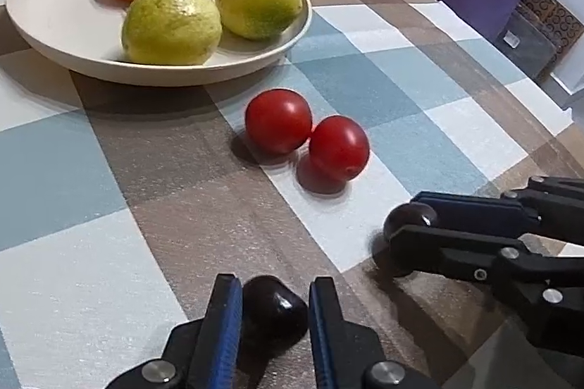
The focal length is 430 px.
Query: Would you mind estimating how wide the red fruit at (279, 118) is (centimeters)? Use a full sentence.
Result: The breadth of the red fruit at (279, 118) is about 3.0 centimeters.
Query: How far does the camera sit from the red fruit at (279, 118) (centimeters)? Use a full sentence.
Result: In this image, the depth of the red fruit at (279, 118) is roughly 19.2 centimeters.
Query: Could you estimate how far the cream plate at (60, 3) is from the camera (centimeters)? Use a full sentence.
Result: The distance from the camera to the cream plate at (60, 3) is 24.0 centimeters.
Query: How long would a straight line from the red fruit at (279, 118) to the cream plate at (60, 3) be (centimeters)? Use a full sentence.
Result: The real-world distance between the red fruit at (279, 118) and the cream plate at (60, 3) is approximately 17.2 centimeters.
